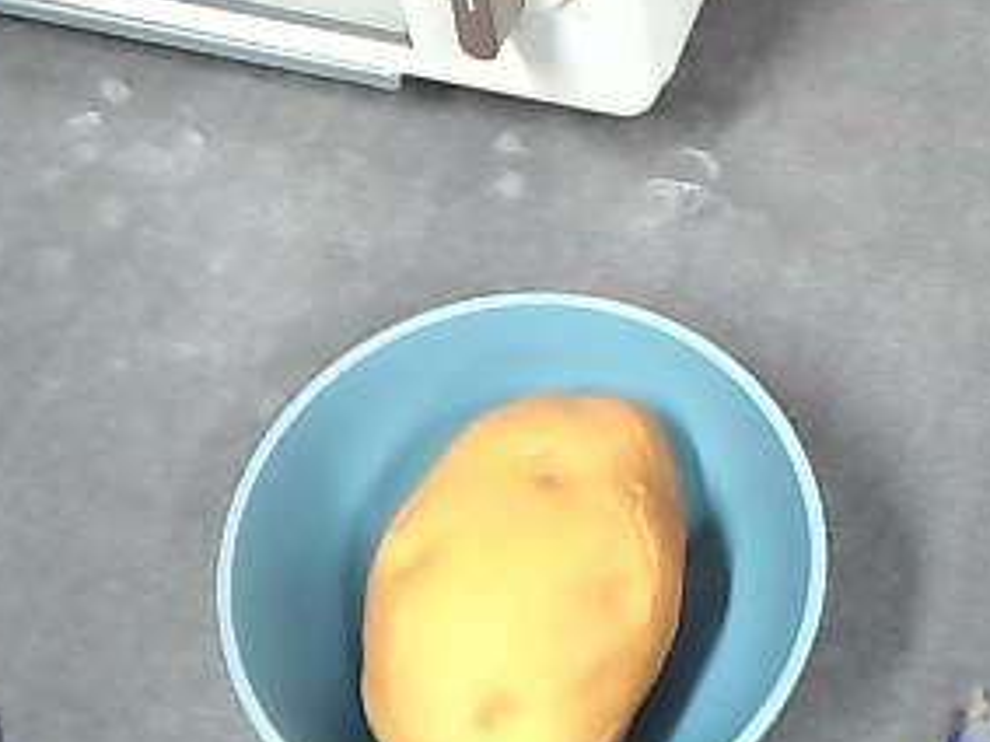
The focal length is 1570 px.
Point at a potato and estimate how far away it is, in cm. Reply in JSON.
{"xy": [526, 610], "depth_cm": 30.0}
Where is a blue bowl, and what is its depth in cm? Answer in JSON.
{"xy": [292, 533], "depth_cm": 33.6}
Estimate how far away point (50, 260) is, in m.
0.433
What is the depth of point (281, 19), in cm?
41.5
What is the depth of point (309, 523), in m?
0.342
